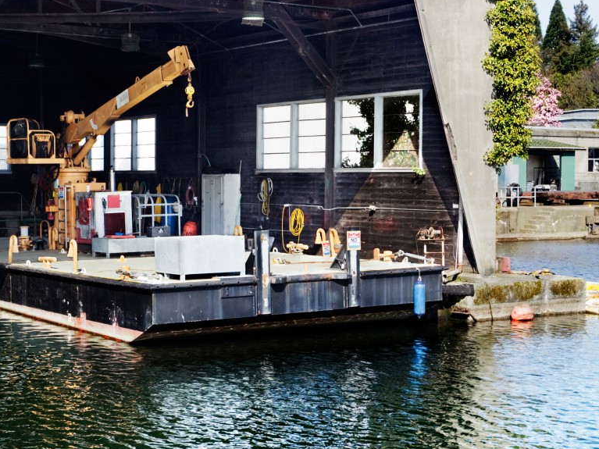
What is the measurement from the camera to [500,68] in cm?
2432

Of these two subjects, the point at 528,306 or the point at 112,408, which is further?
the point at 528,306

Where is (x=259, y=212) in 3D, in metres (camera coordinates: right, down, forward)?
(-1.08, -0.32, 29.83)

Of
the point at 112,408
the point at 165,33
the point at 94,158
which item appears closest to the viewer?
the point at 112,408

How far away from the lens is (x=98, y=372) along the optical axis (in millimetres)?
17378

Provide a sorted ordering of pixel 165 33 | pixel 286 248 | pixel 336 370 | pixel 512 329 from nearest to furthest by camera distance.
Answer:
pixel 336 370 → pixel 512 329 → pixel 286 248 → pixel 165 33

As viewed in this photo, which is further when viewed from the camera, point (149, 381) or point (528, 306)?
point (528, 306)

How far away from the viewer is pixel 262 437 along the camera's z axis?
13733mm

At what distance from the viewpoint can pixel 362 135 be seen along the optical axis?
2657cm

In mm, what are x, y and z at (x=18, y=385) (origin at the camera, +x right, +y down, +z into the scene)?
(-4161, 2382, 16336)

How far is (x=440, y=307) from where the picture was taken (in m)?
23.1

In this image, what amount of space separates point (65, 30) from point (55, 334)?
12.4 metres

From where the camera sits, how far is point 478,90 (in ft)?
79.5

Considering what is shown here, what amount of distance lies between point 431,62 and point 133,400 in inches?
442

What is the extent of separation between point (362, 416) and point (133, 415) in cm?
309

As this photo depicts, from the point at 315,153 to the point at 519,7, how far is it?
6.48 meters

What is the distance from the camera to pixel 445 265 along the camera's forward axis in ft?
79.9

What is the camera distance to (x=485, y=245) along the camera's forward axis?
24.4 metres

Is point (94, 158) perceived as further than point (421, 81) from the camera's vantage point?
Yes

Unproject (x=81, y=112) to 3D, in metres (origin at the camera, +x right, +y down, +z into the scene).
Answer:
(-7.75, -3.98, 39.25)

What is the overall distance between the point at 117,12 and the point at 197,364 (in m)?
11.4

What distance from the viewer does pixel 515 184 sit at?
53.8m

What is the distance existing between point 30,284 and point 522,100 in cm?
1148
